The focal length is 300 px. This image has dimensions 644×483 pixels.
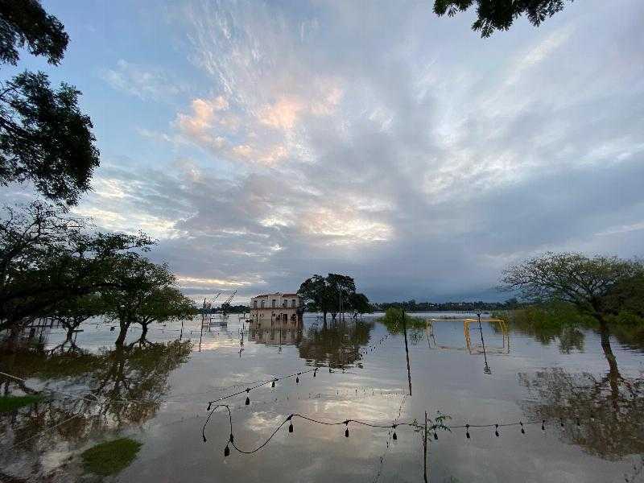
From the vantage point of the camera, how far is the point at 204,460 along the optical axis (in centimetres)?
950

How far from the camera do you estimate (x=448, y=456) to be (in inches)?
384

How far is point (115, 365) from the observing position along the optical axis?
1030 inches

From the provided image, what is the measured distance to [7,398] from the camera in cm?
1438

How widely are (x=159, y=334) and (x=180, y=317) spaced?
2325cm

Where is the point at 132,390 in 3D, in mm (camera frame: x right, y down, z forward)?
(-11564, 9059, 18062)

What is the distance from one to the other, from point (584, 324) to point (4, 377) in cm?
8854

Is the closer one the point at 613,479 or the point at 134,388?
the point at 613,479

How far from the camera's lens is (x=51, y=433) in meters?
11.1

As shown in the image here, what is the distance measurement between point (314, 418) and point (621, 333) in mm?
54524

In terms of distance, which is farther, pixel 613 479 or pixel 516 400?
pixel 516 400

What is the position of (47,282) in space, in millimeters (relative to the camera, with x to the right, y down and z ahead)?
(-17639, 2660, 19000)

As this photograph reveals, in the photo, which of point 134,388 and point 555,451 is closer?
point 555,451

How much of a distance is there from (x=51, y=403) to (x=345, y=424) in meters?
14.8

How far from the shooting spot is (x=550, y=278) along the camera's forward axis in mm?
24734

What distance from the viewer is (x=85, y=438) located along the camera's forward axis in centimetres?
1083

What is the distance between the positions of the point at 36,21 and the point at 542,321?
252 feet

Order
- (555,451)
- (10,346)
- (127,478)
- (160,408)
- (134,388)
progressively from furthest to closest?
(10,346) → (134,388) → (160,408) → (555,451) → (127,478)

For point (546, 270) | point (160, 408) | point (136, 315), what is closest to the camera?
point (160, 408)

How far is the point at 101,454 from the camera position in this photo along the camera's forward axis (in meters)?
9.58

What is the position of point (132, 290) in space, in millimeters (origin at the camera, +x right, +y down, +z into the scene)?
(-11994, 3081, 18734)

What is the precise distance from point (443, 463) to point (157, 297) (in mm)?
43716

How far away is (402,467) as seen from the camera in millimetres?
9070
